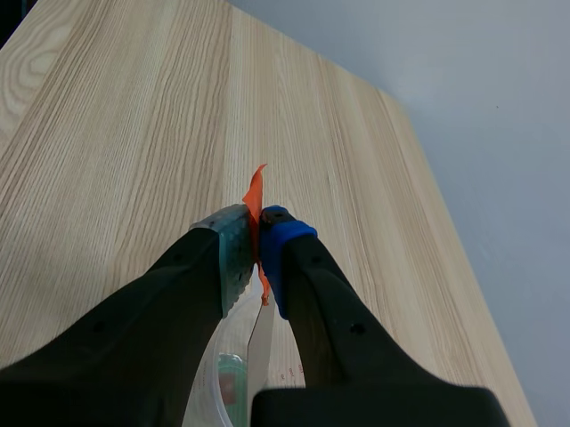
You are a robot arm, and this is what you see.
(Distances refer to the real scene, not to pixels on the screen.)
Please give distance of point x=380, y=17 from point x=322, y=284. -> 0.714m.
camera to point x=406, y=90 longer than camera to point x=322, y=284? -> Yes.
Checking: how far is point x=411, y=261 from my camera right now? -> 0.437m.
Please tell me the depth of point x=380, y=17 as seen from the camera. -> 0.656m.
